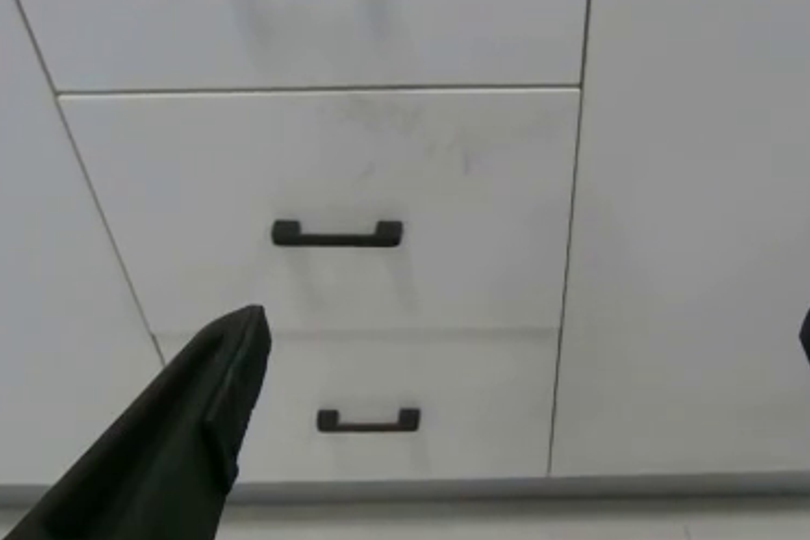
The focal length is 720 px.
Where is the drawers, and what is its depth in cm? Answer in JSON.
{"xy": [320, 209], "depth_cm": 55.9}
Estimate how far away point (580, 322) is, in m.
0.64
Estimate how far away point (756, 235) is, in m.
0.59
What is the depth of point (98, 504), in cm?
8.7
